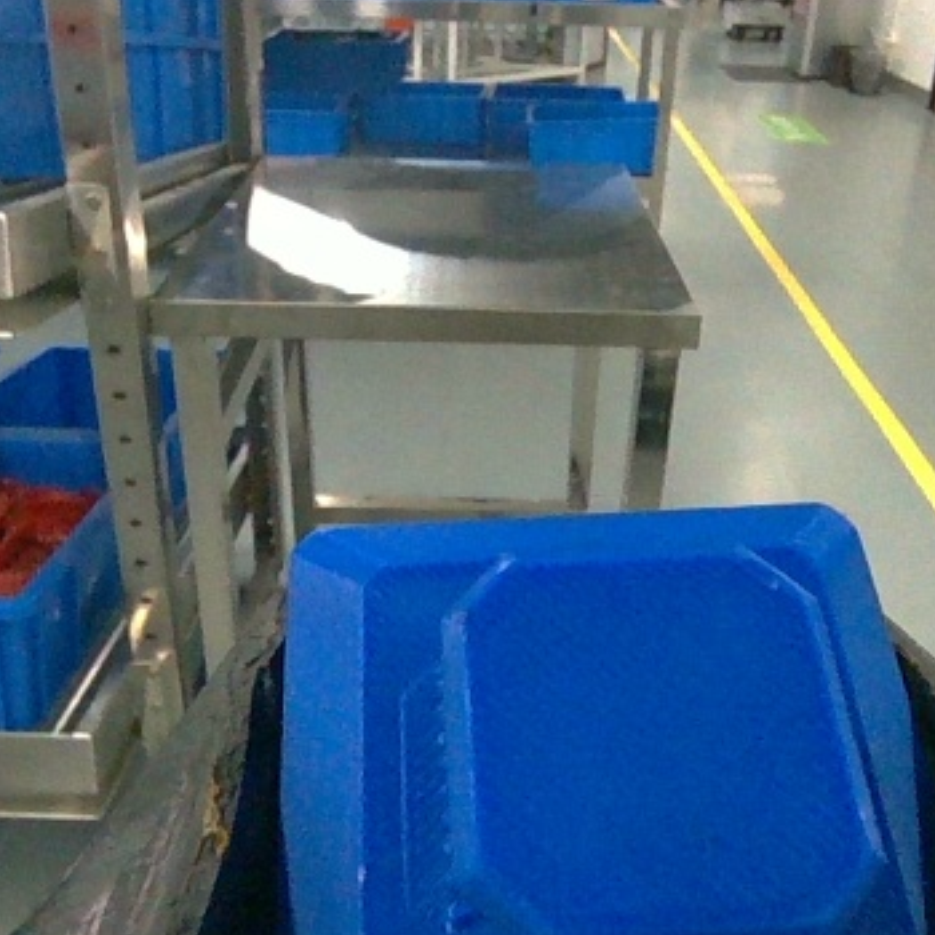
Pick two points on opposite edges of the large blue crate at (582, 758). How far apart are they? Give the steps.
Physical size: about 4.5 cm
Endpoints: (284, 758), (914, 758)
Size in the image = 914 - 284 = 630 px
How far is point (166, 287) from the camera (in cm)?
109.8
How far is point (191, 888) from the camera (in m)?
0.065
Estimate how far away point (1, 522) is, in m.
1.408
